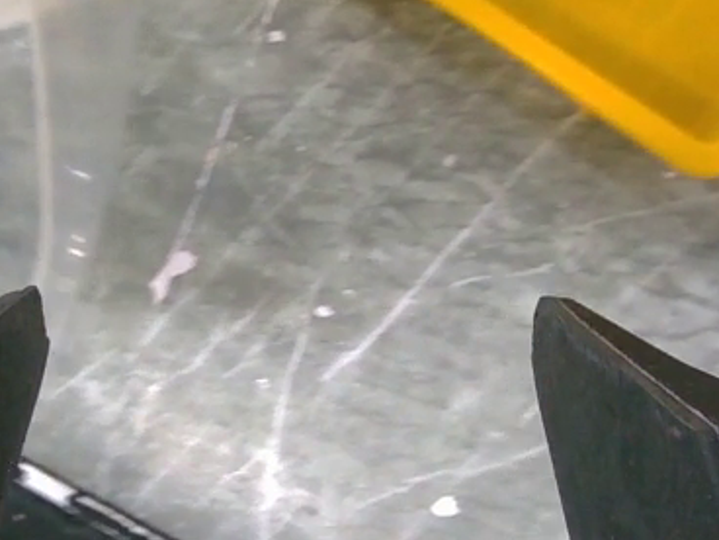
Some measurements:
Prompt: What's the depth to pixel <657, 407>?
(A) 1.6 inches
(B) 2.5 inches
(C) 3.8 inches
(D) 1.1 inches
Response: C

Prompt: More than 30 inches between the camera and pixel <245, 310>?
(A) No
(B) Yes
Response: A

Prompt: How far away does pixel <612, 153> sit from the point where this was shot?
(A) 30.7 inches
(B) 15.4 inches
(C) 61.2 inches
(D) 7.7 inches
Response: B

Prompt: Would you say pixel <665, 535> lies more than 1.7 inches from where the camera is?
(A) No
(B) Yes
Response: B

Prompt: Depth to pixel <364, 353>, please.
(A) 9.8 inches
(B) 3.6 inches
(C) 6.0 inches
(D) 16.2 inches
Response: D

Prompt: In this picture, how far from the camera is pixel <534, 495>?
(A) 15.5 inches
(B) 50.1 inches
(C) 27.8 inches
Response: A

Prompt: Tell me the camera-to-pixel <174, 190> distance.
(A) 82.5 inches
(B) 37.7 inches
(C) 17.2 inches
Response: C

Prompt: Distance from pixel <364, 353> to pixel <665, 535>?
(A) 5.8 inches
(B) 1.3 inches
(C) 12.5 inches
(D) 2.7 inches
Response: C

